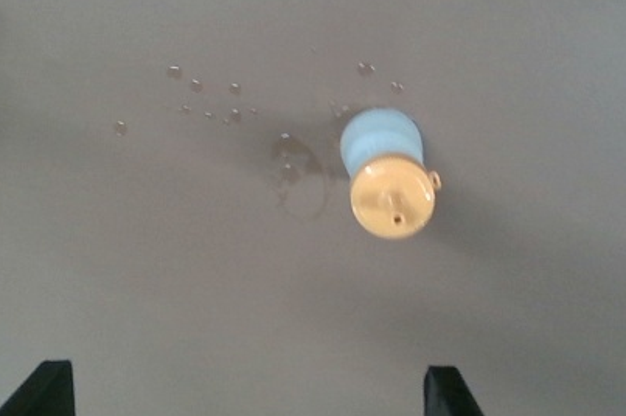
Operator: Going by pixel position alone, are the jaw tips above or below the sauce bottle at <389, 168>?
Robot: below
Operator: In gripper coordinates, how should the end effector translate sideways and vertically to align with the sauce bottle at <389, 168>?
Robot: right: 2.8 inches, up: 1.1 inches
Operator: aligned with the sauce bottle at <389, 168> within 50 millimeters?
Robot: no
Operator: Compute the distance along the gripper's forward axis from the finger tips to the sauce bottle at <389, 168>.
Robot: about 8.6 inches
